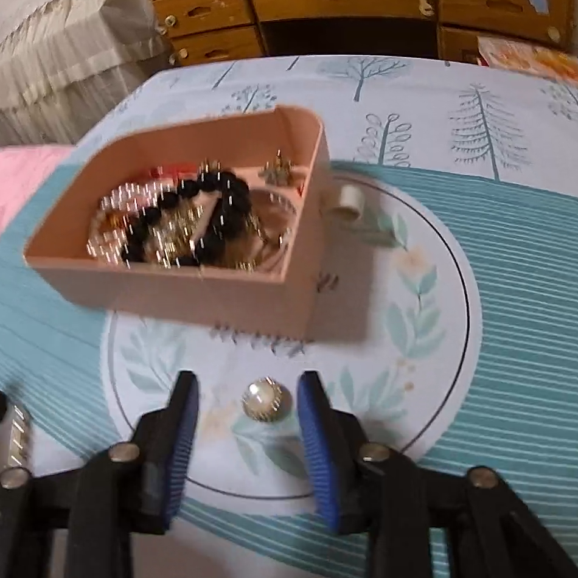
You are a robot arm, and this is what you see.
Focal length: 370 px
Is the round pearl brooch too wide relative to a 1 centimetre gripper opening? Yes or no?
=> Yes
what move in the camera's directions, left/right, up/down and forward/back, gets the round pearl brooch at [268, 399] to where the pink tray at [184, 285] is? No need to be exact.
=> Left 4 centimetres, up 5 centimetres, forward 0 centimetres
